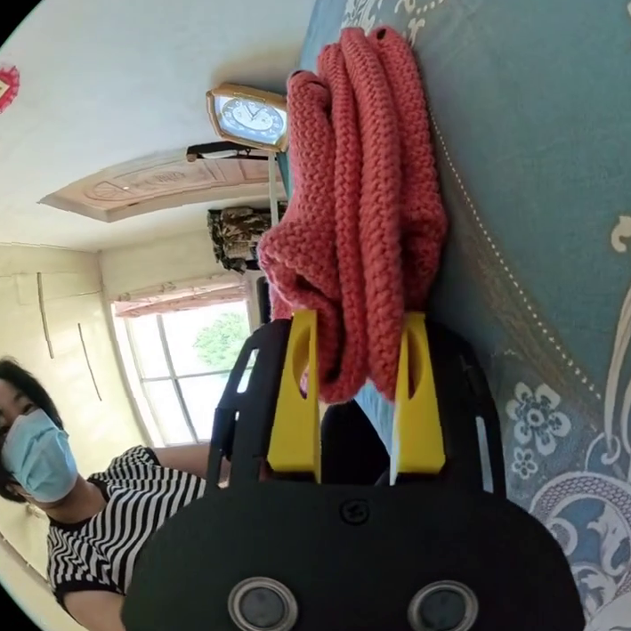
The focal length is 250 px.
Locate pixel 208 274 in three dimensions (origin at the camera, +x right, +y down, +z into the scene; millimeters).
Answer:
(-1396, -525, 3093)

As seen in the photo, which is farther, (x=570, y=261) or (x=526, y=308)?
(x=526, y=308)

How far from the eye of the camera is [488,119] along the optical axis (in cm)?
8.7

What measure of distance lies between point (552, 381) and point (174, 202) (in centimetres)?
256.8

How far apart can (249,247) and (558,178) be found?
8.197 ft

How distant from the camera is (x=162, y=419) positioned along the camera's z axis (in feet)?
11.871

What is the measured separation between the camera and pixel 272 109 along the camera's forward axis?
746mm

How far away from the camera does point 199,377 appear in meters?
3.575

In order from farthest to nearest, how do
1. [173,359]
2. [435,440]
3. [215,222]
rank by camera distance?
1. [173,359]
2. [215,222]
3. [435,440]

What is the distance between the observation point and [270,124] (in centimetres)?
86.0

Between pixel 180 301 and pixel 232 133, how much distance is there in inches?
103.37

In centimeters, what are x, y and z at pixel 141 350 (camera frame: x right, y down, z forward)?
(-270.6, 50.7, 335.0)

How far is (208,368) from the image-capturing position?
3556 mm

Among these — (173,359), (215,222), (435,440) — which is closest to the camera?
(435,440)

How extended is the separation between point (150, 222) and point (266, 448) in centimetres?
309.0

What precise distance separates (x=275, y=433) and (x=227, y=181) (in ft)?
7.411

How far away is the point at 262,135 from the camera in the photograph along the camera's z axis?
0.958m

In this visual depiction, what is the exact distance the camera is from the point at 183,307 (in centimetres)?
306.8

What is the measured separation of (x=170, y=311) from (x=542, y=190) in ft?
11.941

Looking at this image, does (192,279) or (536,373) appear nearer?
(536,373)

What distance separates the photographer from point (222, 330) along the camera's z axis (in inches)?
134.77

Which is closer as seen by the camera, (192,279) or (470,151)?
(470,151)

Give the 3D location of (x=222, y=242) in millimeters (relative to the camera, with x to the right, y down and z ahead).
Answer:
(-929, -712, 2346)
